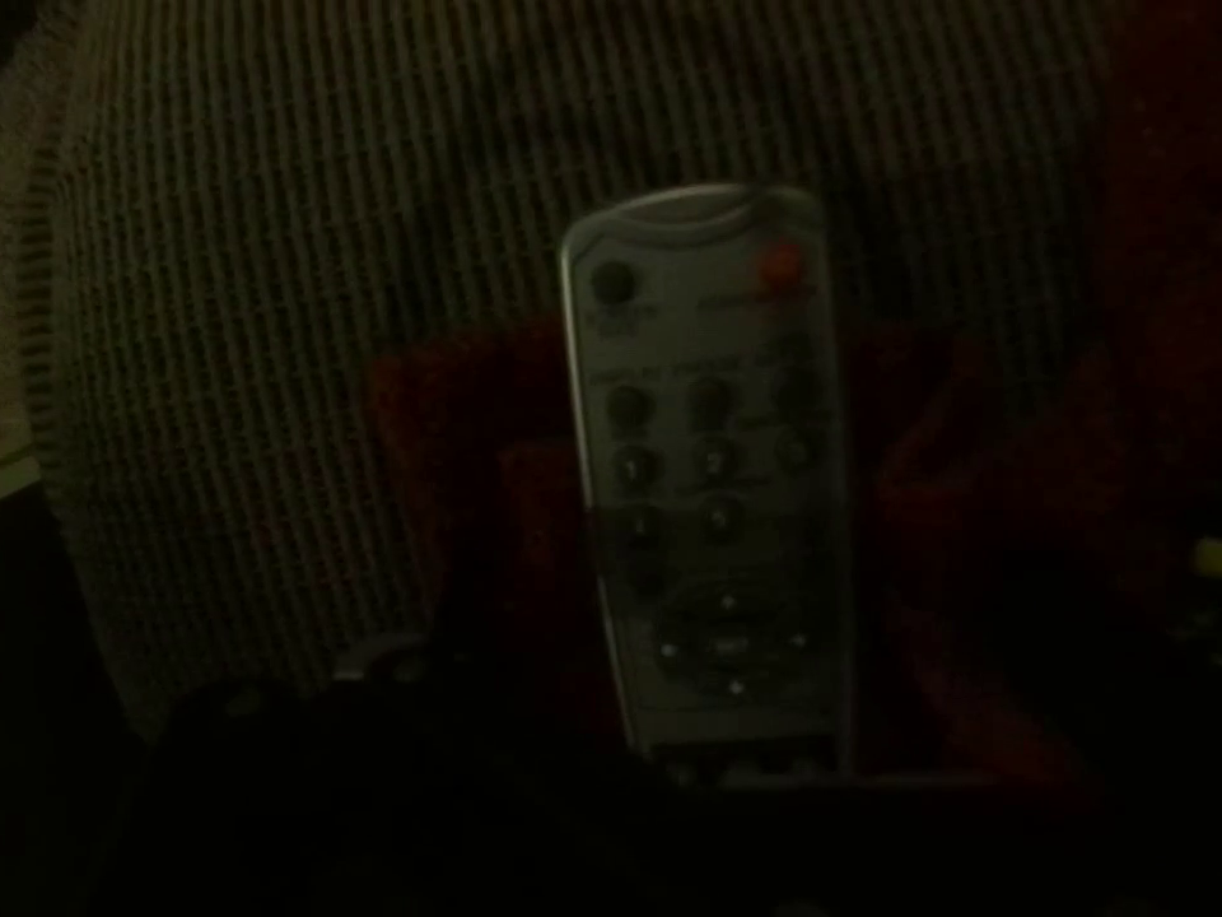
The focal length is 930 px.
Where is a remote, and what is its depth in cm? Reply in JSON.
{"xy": [696, 265], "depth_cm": 14.4}
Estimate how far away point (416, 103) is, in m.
0.201
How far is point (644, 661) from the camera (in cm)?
15.4
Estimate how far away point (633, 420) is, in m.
0.148
